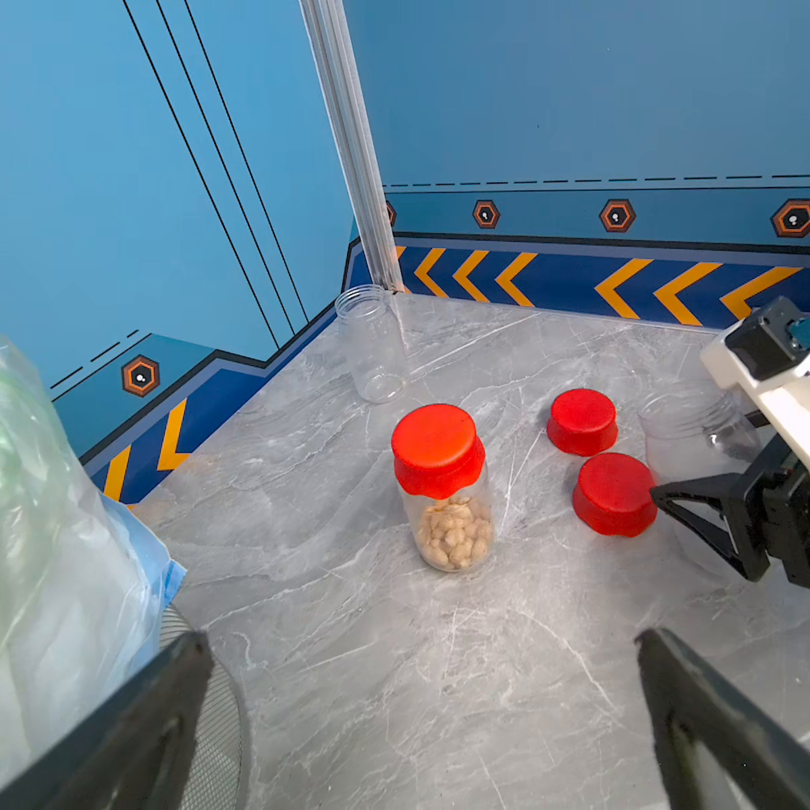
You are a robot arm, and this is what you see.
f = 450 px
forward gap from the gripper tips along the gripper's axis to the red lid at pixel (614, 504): 0.247 metres
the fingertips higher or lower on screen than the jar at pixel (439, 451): lower
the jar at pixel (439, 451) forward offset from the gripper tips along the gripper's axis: 0.213 metres
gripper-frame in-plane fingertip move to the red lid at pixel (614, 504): right: 0.161 metres, down: 0.165 metres
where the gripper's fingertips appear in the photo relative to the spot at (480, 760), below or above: above
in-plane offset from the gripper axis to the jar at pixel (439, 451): right: 0.008 metres, down: 0.092 metres
